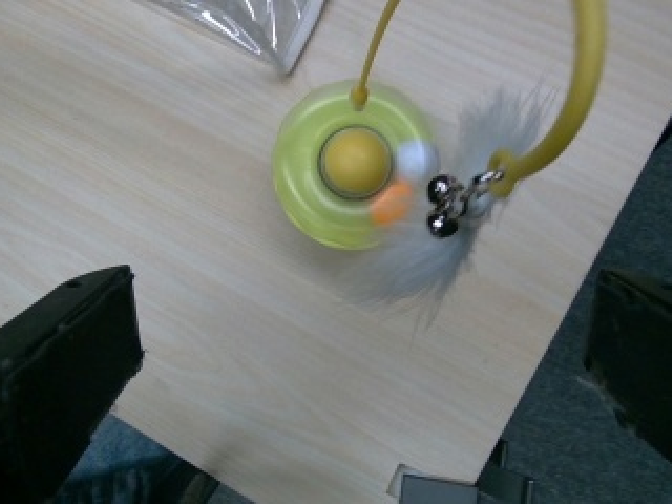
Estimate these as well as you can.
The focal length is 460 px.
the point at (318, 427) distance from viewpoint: 27.8 cm.
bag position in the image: (263, 26)
